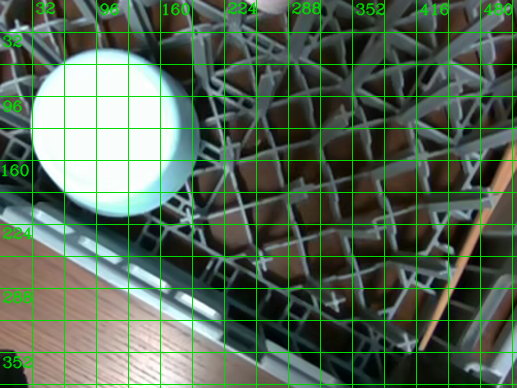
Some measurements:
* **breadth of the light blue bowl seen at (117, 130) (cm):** 11
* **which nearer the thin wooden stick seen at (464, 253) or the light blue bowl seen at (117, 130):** light blue bowl
